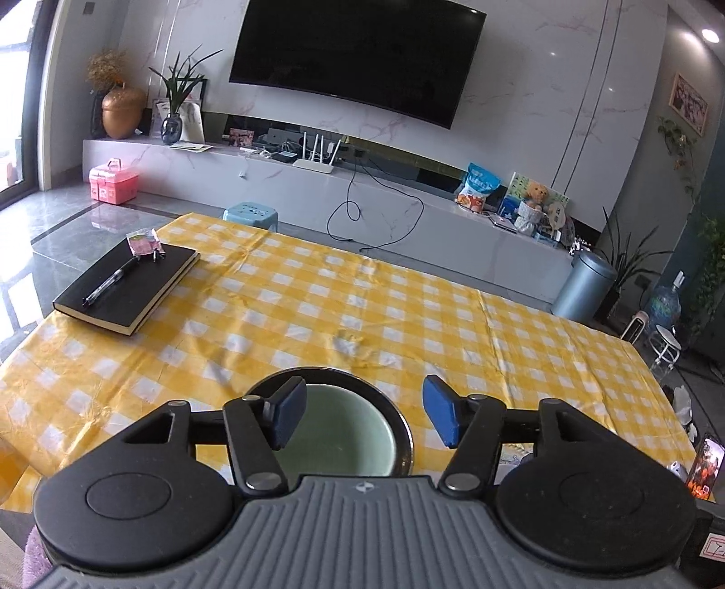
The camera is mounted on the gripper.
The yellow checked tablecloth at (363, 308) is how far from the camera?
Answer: 52.0 cm, roughly.
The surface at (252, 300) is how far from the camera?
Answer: 46.4 cm, roughly.
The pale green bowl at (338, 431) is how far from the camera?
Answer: 25.1 cm, roughly.
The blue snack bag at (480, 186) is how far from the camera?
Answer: 168.5 cm, roughly.
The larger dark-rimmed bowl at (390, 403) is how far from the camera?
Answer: 25.0 cm, roughly.
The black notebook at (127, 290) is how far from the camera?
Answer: 36.8 cm, roughly.
